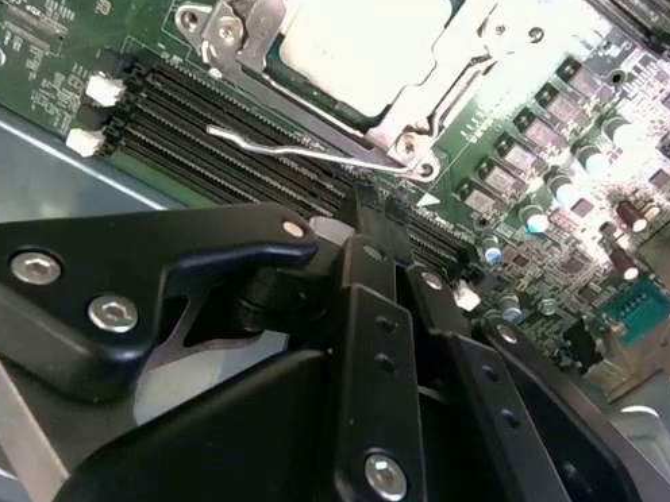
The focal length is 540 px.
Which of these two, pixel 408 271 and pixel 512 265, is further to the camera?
pixel 512 265

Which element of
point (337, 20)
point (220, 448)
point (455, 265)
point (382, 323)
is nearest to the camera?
point (220, 448)

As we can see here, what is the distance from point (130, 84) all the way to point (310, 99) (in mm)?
57

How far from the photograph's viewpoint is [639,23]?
0.532 feet

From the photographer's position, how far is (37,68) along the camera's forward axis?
7.05 inches

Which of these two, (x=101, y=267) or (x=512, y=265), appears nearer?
(x=101, y=267)

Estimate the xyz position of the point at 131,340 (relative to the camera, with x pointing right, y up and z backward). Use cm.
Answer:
(-2.7, -1.2, -7.0)

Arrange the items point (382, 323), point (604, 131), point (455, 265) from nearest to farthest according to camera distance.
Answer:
point (382, 323), point (604, 131), point (455, 265)

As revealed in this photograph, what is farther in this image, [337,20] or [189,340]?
[337,20]

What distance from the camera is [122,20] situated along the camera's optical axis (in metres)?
0.17

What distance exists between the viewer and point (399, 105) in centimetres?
17.5

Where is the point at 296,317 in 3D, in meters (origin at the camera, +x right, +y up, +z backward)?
(-0.008, -0.014, -0.112)

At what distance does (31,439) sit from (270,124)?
139 mm

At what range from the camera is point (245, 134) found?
0.616ft

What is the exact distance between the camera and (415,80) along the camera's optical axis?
0.560 feet

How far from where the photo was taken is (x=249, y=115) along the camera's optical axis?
18.4cm

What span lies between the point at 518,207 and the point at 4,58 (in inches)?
7.39

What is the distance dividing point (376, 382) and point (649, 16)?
15.1cm

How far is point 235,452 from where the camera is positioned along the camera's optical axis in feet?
0.21

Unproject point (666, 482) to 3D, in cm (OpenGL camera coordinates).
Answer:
(5.7, -4.0, -9.1)

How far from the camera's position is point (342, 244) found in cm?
12.8

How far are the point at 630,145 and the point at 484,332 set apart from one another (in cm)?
10.6
